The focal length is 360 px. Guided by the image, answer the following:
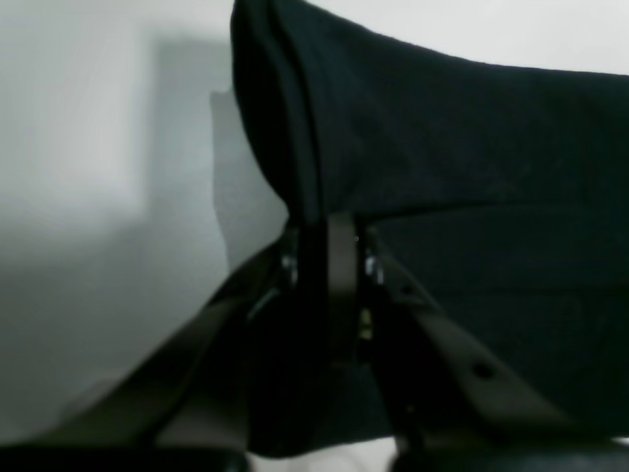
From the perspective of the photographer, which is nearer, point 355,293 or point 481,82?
point 355,293

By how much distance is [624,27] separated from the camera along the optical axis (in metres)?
0.188

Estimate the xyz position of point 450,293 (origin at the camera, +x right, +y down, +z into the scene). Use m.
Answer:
(0.058, 0.025, 0.151)

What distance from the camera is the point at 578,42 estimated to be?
0.610 feet

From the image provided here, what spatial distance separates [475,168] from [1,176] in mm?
236

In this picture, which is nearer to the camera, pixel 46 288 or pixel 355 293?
pixel 355 293

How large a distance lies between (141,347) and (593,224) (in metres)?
0.219

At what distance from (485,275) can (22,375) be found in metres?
0.221

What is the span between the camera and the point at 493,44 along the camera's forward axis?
186mm

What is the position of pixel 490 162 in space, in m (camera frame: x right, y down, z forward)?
(0.080, -0.034, 0.160)

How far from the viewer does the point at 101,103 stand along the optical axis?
0.189 metres

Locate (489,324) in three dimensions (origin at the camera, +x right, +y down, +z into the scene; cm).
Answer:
(7.6, 3.8, 15.1)

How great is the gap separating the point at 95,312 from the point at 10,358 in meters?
0.047

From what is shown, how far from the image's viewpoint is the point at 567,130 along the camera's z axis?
0.163 meters

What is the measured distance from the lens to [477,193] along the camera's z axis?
158mm

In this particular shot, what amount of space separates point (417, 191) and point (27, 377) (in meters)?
0.203

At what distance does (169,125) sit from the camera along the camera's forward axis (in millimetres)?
186

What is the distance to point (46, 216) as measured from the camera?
0.597 ft

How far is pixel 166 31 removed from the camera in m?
0.195

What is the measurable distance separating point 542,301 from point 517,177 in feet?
0.186
